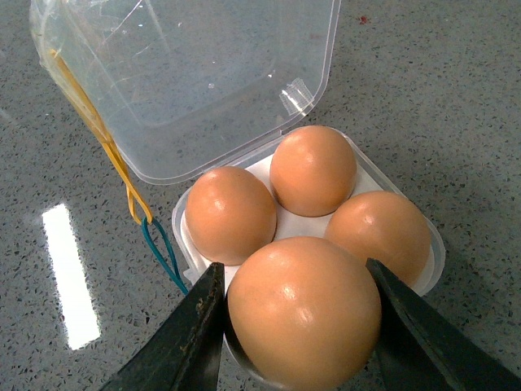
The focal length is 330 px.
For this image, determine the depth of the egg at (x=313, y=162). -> That's 13.8 cm.
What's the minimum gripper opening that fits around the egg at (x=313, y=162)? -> Somewhere near 3.9 cm.
